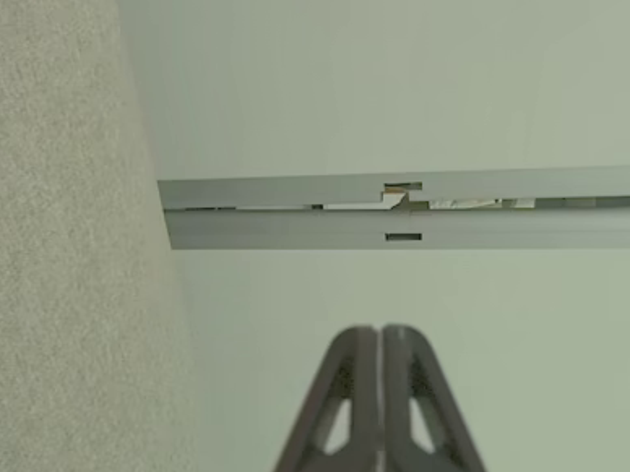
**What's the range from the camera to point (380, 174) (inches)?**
Roughly 28.7 in.

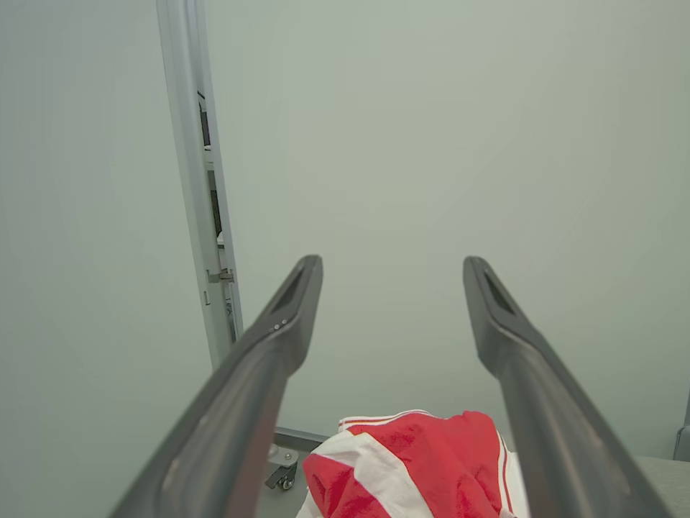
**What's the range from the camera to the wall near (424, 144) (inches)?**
Roughly 24.7 in.

